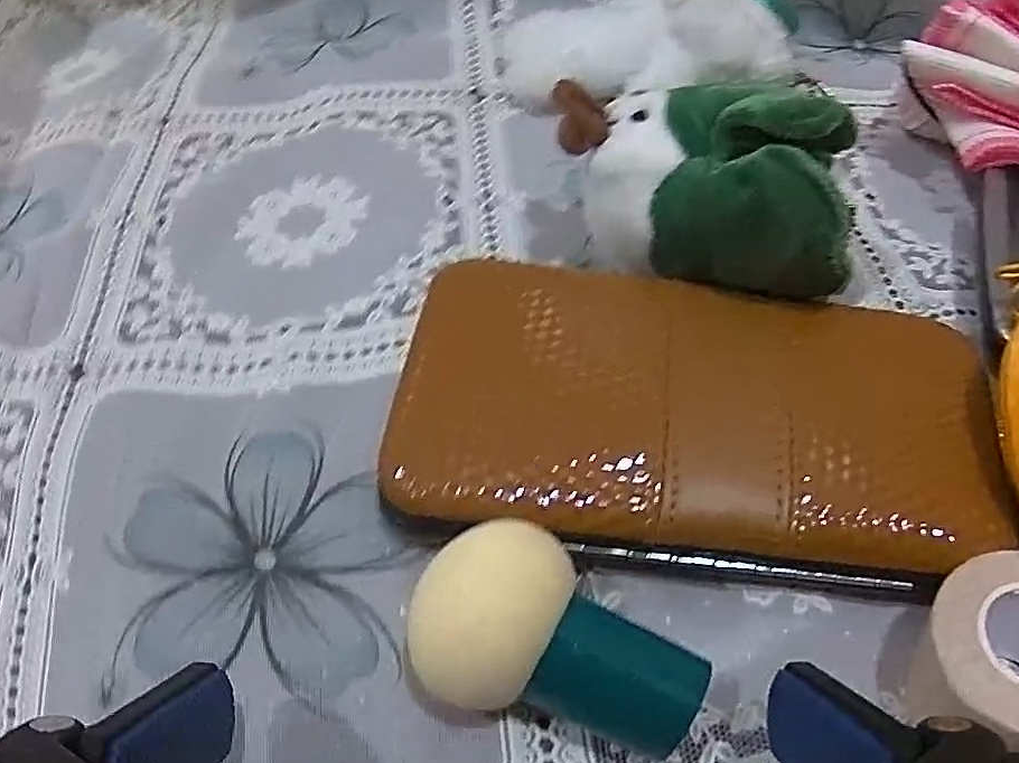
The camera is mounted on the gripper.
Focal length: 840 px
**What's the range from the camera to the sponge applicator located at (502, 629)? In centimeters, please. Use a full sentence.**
In this image, the depth of the sponge applicator located at (502, 629) is roughly 14.9 centimeters.

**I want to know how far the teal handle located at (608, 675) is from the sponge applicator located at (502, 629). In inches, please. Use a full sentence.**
The real-world distance between the teal handle located at (608, 675) and the sponge applicator located at (502, 629) is approximately 0.8 inches.

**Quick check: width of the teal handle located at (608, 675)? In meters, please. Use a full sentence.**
To fit around the teal handle located at (608, 675), the fingers should spread 0.021 meters.

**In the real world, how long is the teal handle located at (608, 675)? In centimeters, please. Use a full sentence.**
End to end, the teal handle located at (608, 675) spans about 3.0 centimeters.

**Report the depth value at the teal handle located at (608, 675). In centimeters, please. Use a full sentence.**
The camera is separated from the teal handle located at (608, 675) by 14.8 centimeters.

